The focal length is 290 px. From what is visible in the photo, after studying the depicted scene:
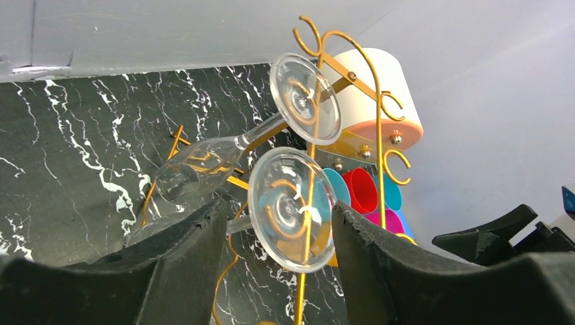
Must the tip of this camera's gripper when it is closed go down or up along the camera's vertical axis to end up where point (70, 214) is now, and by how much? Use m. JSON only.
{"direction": "down", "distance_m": 0.046}

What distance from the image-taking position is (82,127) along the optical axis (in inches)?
16.25

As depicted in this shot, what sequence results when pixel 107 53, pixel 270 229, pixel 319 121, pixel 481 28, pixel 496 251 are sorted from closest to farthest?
pixel 270 229
pixel 319 121
pixel 496 251
pixel 107 53
pixel 481 28

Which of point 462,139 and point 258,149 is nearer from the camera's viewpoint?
point 258,149

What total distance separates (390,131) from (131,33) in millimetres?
466

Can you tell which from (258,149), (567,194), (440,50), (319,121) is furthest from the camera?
(440,50)

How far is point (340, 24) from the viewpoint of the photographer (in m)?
0.738

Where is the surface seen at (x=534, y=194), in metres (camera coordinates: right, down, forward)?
(0.633, 0.074, 0.725)

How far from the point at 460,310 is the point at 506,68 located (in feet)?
2.810

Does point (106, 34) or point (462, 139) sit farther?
point (462, 139)

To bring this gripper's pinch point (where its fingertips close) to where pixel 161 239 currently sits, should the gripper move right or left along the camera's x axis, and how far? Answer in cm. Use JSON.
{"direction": "left", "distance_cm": 3.5}

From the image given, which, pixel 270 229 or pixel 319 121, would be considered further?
pixel 319 121

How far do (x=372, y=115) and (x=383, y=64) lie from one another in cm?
12.3

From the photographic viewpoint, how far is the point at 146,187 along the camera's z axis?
1.459 ft

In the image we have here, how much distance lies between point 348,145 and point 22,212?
20.38 inches

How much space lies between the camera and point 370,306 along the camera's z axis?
77 mm

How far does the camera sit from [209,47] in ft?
1.800

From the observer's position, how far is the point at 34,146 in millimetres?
369

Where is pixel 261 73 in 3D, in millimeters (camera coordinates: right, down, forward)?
(-50, -223, 709)

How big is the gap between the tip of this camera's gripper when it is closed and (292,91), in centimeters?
8.7

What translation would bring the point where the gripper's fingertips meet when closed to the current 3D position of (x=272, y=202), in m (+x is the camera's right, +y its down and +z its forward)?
(-0.003, 0.002, 0.008)

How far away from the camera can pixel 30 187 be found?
1.159ft

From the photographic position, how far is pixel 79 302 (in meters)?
0.047

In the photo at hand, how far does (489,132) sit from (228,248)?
0.709 metres

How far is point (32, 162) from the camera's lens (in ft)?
1.190

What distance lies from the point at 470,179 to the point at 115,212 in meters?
0.855

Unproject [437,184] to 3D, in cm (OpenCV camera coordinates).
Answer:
(46.2, 5.7, 86.6)
